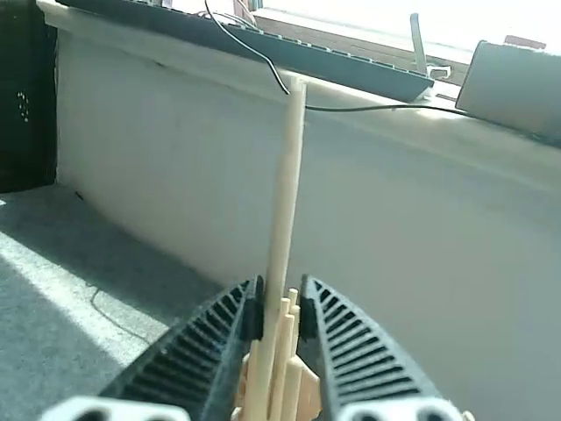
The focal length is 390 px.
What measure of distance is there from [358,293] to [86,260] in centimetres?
33.2

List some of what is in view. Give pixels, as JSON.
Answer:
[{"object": "wooden chopstick", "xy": [285, 192]}]

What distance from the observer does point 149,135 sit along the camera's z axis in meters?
0.512

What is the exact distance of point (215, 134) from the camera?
45.4 cm

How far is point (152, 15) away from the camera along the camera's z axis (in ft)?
1.339

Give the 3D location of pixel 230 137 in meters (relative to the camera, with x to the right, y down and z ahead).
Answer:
(-0.067, -0.083, 0.443)

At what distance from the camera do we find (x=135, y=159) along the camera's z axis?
537 mm

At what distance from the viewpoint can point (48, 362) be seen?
0.346m

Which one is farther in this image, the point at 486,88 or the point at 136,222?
the point at 136,222

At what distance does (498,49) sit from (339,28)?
0.554 meters

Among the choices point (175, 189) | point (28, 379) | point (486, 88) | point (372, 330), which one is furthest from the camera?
point (175, 189)

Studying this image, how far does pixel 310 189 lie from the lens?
1.329 feet

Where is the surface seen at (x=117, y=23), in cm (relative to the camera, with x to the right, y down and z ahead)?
(-19.5, -21.2, 44.8)

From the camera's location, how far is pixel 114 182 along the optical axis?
57.2 cm

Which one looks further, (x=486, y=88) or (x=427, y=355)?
(x=427, y=355)

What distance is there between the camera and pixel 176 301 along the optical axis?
1.494 feet

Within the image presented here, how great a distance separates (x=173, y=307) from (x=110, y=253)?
135 mm

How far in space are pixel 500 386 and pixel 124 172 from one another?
510 millimetres
